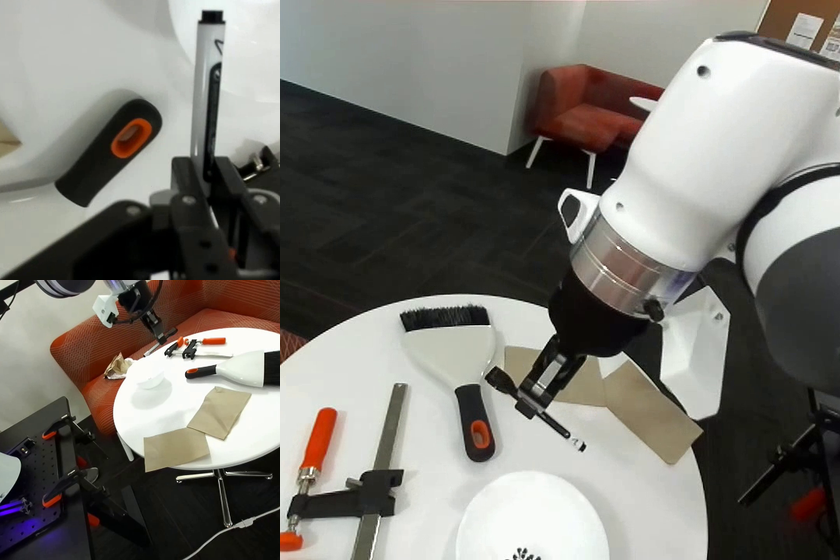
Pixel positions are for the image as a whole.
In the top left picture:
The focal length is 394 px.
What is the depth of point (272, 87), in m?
0.28
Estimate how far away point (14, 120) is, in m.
0.33
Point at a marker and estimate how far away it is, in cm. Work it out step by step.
Position in the image: (207, 79)
Opposite edges: (192, 102), (218, 104)
Span in pixels = √((218 - 192)² + (104 - 102)²) = 26 px
Real span ≈ 1.0 cm
Distance from the camera = focal length × real span / span in pixels = 394 × 1.0 / 26 = 15.2 cm
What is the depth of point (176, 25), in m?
0.28
